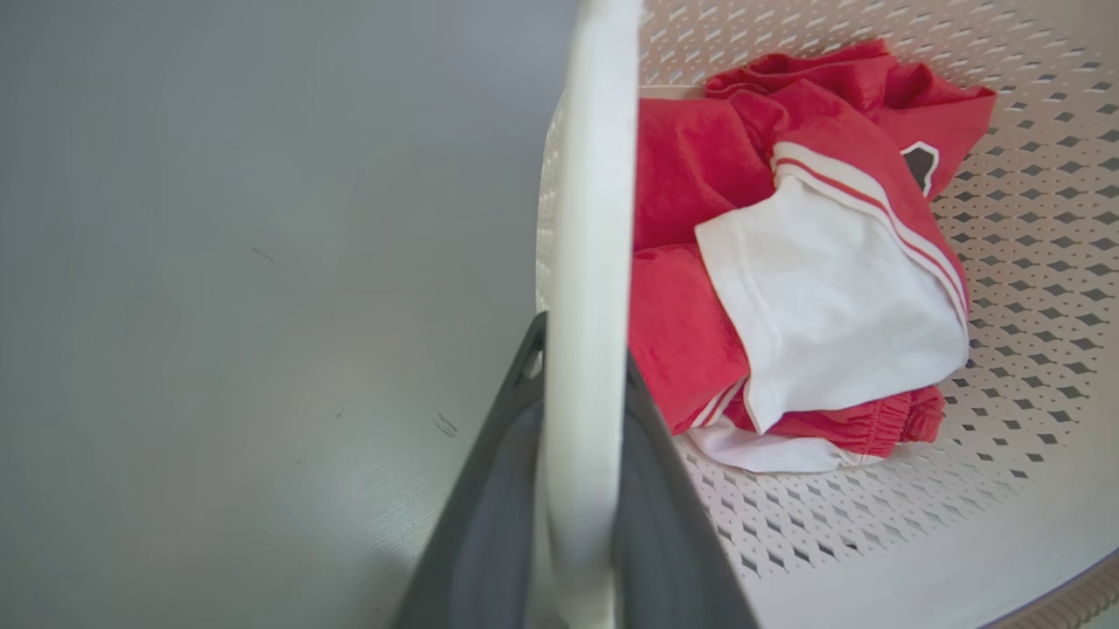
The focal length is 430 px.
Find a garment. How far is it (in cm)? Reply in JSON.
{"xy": [817, 250], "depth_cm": 15.4}
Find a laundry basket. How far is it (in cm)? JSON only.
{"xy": [922, 540], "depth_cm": 15.3}
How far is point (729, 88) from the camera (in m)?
0.172
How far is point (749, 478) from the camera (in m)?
0.187
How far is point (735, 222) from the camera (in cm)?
14.7
